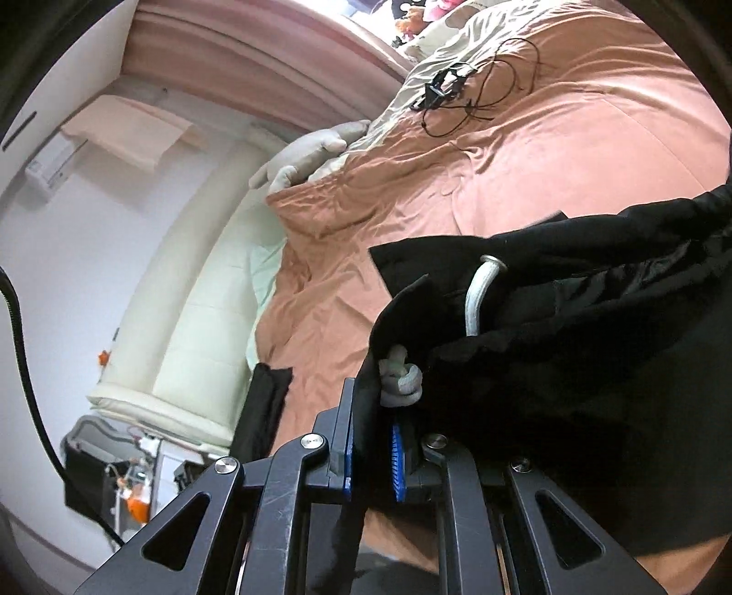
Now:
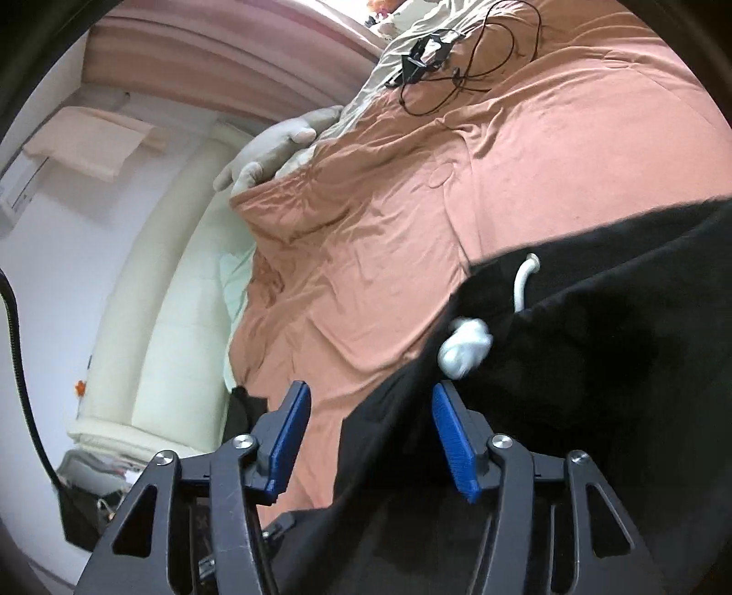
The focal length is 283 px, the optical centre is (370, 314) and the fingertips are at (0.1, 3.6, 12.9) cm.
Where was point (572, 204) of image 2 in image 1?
[539, 204]
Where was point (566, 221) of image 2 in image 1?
[533, 216]
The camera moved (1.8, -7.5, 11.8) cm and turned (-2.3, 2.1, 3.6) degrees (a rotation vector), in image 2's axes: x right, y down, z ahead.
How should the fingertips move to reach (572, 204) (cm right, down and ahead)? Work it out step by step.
In image 1: (539, 204)
Lens distortion: too large to triangulate
Depth by eye: about 20.2 cm
Right of the camera: about 19.1 cm
Down from the camera: about -10.4 cm
Offset = (right, down, depth) - fingertips = (19.1, -10.4, 20.2) - (0.1, 3.6, 12.9) = (19.0, -14.0, 7.3) cm
If I closed now, would that point be between the fingertips? no
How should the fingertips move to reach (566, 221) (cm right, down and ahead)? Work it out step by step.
In image 1: (533, 216)
Lens distortion: too large to triangulate
Depth by eye: about 20.5 cm
Right of the camera: about 18.1 cm
Down from the camera: about -8.6 cm
Offset = (right, down, depth) - fingertips = (18.1, -8.6, 20.5) - (0.1, 3.6, 12.9) = (18.0, -12.2, 7.6) cm
If I closed now, would that point be between the fingertips? no
